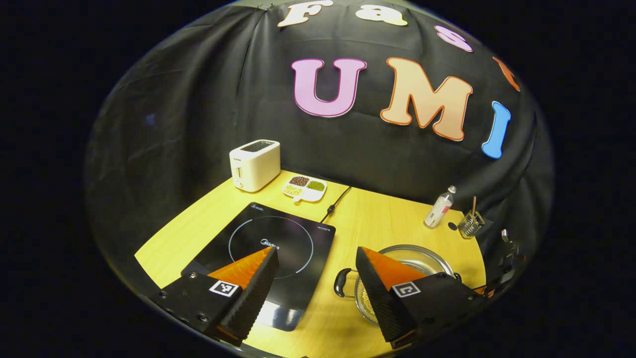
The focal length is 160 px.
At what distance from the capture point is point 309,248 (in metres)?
0.34

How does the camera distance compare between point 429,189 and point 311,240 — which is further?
point 429,189

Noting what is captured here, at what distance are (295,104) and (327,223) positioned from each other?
581 millimetres

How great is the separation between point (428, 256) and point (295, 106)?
79.4 cm

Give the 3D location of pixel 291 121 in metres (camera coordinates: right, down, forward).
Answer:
(-0.121, -0.323, 0.683)

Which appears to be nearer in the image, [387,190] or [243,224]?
[243,224]

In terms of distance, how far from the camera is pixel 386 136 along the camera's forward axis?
549 mm

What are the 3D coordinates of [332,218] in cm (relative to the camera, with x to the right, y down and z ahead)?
(4.7, 13.4, 51.2)

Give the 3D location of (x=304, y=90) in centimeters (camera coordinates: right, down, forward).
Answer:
(-5.7, -45.4, 58.3)

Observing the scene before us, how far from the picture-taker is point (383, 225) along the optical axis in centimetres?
48.5

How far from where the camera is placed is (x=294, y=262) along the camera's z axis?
301 mm

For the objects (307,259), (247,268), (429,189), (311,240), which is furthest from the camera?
(429,189)

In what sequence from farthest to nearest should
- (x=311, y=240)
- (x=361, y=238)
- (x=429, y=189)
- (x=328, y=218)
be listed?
(x=429, y=189), (x=328, y=218), (x=361, y=238), (x=311, y=240)

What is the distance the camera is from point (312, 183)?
68.0 cm

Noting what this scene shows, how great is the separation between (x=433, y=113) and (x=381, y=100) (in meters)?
0.20

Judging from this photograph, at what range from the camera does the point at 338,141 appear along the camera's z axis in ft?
2.13

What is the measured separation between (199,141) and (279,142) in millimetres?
427

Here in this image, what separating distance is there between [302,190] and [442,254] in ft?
1.97

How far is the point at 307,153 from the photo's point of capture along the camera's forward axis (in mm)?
739

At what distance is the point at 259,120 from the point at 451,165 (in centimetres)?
94.8

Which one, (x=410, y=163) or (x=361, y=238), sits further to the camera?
(x=410, y=163)

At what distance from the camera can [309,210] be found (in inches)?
21.08

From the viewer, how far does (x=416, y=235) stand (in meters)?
0.44
